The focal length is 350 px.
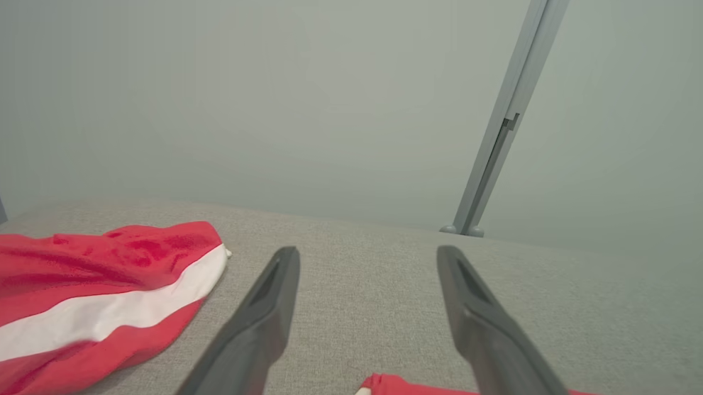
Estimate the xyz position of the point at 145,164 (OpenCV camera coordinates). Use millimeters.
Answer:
(-393, -62, 696)

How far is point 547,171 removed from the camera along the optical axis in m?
0.757

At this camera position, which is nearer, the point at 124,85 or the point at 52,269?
the point at 52,269

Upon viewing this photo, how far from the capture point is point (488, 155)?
0.732m

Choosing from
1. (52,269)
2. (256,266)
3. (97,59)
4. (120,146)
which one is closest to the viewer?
(52,269)

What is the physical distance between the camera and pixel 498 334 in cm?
7.0

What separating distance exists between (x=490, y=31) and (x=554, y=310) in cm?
50.9

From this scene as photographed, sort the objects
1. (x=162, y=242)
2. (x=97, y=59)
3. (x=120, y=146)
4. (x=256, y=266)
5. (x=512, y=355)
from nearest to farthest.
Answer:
(x=512, y=355), (x=162, y=242), (x=256, y=266), (x=97, y=59), (x=120, y=146)

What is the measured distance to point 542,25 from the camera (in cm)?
62.8

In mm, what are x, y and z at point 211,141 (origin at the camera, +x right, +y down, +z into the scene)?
(-263, -105, 685)

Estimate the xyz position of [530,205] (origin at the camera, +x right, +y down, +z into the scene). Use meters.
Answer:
(0.419, 0.019, 0.795)

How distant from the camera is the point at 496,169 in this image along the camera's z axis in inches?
29.48

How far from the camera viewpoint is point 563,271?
0.416 meters

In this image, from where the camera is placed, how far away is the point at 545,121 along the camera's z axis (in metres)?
0.706

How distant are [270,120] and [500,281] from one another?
0.495 meters

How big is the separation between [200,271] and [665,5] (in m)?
0.883

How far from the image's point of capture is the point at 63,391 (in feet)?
0.619

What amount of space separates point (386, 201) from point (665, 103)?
625 mm

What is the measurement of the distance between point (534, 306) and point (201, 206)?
0.389 metres

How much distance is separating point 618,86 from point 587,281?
0.497m

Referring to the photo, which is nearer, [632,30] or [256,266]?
[256,266]

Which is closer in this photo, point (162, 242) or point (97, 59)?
point (162, 242)

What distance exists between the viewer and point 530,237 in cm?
83.2
